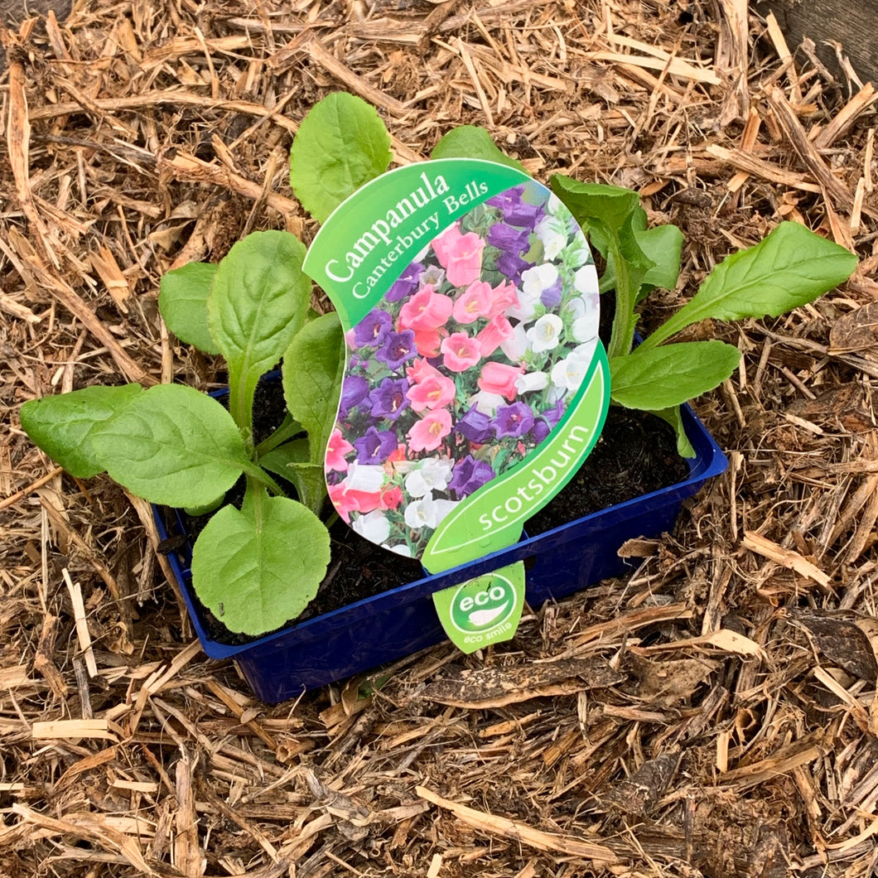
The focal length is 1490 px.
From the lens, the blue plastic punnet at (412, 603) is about 366 millimeters away.
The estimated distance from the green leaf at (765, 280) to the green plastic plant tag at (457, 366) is 86 millimeters.
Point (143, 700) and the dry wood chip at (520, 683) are 95 millimeters apart.
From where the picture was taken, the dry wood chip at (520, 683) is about 375 millimeters away.
